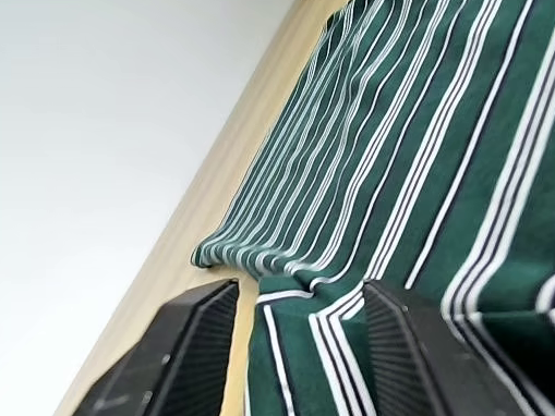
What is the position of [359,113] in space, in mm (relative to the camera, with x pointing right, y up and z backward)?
(59, 67, -246)

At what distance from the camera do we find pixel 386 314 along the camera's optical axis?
0.073m

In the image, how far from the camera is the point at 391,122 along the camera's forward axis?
0.197 m

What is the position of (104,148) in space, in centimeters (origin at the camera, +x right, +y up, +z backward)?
(-29.2, 9.8, -59.5)

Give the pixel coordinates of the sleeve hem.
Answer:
[301,294]

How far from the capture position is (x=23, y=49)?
1.810 feet

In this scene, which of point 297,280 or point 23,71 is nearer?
point 297,280

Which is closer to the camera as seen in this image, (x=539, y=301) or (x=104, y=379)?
(x=104, y=379)

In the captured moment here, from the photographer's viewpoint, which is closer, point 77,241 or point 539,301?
point 539,301

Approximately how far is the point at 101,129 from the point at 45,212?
0.165 metres

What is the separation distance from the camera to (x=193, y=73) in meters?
0.690

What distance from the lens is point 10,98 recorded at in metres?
0.536

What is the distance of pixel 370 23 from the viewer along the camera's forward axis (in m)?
0.333

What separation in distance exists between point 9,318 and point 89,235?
16.2 centimetres

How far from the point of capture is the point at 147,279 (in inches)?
21.20

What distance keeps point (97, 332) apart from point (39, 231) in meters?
0.186

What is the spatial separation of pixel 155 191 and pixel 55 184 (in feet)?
0.488

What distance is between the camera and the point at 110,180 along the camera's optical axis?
596 millimetres
